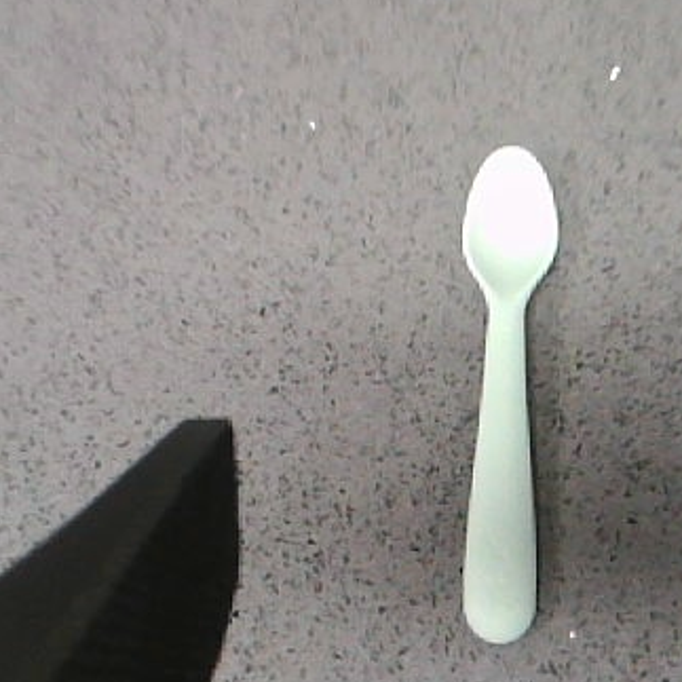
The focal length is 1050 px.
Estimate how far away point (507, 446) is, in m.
0.34
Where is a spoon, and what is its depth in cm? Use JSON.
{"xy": [509, 235], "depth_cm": 36.2}
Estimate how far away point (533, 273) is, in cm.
35.8
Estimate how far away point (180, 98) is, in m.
0.41
